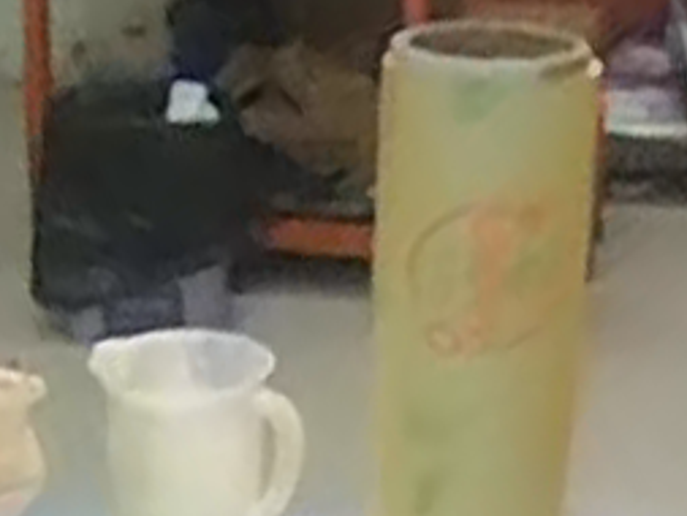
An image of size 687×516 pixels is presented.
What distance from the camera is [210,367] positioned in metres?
0.967

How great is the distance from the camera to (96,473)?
94.2 cm

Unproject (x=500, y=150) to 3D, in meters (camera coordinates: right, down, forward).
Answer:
(0.066, -0.045, 0.802)

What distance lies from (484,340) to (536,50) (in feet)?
0.438

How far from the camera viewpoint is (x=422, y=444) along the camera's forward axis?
844 millimetres

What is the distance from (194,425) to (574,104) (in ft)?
0.870

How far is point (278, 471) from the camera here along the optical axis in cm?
94.3

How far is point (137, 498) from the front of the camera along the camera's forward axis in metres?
0.940

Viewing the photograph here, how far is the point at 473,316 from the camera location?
2.732 ft

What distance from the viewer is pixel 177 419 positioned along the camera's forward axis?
955 millimetres

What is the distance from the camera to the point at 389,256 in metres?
0.805

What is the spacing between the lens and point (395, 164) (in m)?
0.797

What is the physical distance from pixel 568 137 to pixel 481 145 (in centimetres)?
5.1

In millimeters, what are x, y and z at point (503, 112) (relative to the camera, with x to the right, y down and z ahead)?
(66, -60, 792)

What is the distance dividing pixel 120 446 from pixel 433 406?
0.617ft

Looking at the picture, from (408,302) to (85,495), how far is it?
0.765 ft

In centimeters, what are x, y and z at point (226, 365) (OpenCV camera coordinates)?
(-6.0, 5.5, 96.9)
